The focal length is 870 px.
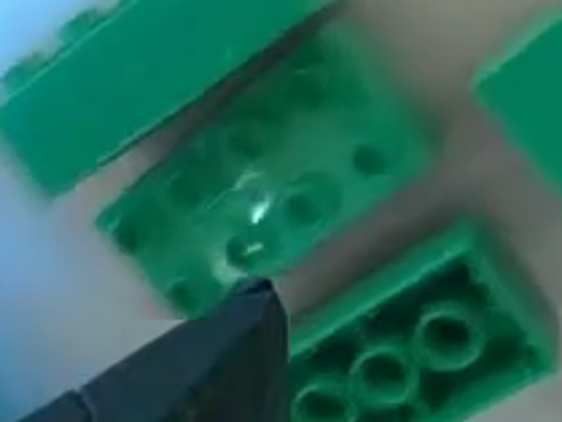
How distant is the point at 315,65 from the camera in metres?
0.15

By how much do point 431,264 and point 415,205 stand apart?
0.02 metres

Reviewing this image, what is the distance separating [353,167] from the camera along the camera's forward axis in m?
0.16

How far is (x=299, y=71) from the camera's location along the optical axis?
156 mm

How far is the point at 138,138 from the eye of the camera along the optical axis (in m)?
0.17

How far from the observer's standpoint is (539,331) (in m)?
0.17

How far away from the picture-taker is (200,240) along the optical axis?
0.17m

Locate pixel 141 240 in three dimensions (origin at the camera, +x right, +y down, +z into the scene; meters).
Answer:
(-0.027, 0.006, 0.180)

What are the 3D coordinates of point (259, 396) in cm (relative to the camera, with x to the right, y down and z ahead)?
(-0.2, 2.0, 9.6)

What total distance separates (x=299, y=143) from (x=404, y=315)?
42mm

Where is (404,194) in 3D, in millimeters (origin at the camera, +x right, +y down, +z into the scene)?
(26, -3, 182)

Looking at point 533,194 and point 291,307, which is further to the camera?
point 291,307

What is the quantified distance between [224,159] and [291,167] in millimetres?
13

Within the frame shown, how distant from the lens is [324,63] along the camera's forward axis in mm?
154

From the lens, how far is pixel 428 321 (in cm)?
17.2

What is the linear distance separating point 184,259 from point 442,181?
54 millimetres

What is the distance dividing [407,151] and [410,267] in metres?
0.03

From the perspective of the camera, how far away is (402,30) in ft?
0.56
